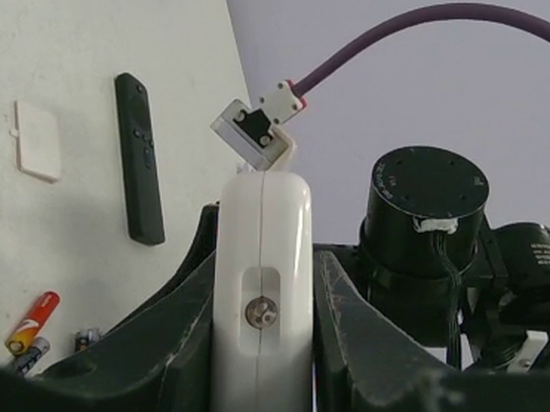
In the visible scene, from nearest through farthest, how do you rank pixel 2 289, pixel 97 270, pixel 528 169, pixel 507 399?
pixel 507 399
pixel 2 289
pixel 97 270
pixel 528 169

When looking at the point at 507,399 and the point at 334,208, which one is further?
the point at 334,208

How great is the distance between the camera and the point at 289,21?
0.96 metres

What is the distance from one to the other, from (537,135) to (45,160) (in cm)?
69.5

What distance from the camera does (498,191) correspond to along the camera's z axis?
0.83m

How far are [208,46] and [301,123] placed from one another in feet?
0.69

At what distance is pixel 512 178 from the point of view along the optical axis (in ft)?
2.72

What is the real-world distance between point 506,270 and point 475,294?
0.03 m

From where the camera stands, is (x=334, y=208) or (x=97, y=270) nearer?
(x=97, y=270)

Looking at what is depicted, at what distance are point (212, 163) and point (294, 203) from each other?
591 millimetres

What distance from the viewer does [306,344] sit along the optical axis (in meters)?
0.09

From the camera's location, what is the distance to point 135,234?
46.0 centimetres

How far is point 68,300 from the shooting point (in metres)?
0.37

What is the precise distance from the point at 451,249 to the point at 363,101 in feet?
2.17

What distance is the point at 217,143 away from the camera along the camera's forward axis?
0.72 m

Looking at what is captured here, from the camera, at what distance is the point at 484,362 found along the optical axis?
1.030 ft

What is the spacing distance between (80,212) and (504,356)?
285mm

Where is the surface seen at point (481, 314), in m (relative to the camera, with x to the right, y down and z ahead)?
(0.112, 0.059, 0.312)

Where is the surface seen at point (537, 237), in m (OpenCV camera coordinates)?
(0.154, 0.019, 0.337)

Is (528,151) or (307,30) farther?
(307,30)

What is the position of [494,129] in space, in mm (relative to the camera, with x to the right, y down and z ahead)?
(324, -113, 846)

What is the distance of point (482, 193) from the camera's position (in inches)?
10.64

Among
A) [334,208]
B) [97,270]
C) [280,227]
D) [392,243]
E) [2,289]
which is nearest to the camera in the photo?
[280,227]
